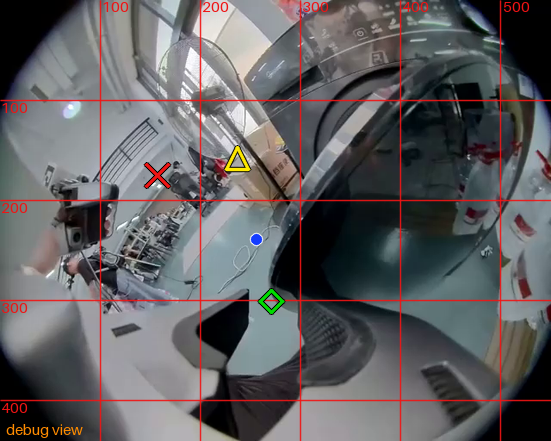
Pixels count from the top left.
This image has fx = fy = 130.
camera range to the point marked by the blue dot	1.19 m
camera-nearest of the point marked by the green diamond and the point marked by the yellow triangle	the point marked by the green diamond
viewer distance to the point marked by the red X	3.51 m
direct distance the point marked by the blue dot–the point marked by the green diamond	0.58 m
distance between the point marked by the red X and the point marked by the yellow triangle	4.29 m
